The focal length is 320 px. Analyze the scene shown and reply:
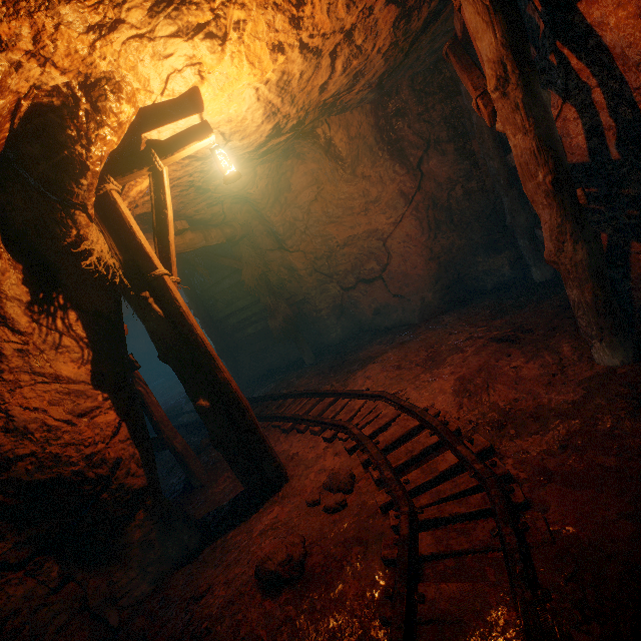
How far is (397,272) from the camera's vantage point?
7414 mm

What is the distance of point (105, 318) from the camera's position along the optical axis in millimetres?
3613

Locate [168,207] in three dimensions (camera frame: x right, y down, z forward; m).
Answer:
(-1.78, -1.32, 3.77)

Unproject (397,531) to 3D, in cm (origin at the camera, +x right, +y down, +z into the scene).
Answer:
(64, 175, 266)

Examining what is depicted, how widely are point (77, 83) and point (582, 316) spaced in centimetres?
512

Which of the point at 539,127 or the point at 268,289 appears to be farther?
the point at 268,289

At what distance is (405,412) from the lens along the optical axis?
4.07 metres

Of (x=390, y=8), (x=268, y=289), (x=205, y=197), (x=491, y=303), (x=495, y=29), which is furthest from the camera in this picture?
(x=268, y=289)

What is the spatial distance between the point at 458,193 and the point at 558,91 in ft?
10.5

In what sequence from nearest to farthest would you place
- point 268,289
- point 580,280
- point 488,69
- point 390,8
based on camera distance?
point 488,69, point 580,280, point 390,8, point 268,289

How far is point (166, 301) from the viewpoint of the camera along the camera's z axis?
365 cm

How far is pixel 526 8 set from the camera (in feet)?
13.2

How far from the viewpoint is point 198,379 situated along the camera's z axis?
12.3 ft

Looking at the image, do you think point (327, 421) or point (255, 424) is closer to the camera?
point (255, 424)

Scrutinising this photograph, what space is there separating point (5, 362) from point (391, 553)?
354cm

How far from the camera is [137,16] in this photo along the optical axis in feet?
8.10

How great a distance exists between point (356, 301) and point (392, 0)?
5.64 m

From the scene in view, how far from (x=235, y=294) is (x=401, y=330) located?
4.92 m

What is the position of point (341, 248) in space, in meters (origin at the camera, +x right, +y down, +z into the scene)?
(0.50, -1.73, 7.76)

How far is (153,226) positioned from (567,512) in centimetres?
461

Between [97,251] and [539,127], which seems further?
[97,251]

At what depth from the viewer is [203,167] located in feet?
18.0

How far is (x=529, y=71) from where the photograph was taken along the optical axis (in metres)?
2.68
